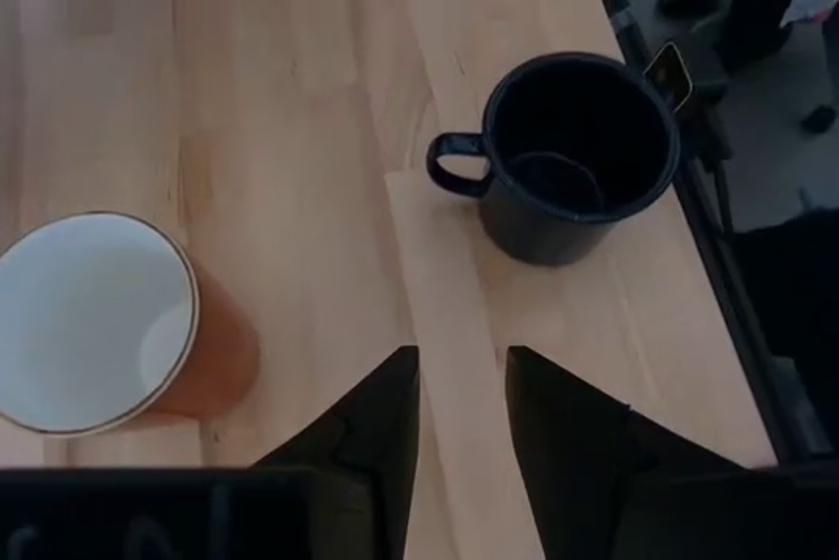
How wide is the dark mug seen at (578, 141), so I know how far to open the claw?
About 121 mm
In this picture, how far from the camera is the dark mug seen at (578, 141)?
About 333 mm
